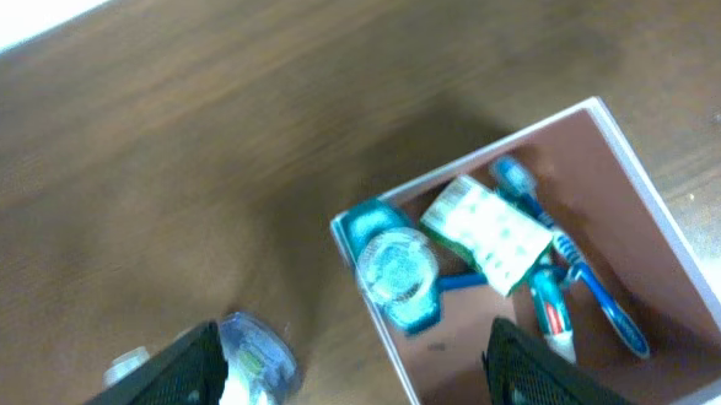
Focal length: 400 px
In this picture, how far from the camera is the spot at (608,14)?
36.5 centimeters
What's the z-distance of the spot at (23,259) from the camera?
35.6 centimeters
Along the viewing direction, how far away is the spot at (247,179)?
35.7 centimeters
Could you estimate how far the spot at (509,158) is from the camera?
32.1 centimeters
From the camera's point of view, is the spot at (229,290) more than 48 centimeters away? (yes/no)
No
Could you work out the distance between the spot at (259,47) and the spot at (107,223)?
21.4 centimeters
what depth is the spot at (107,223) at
35.7 centimeters
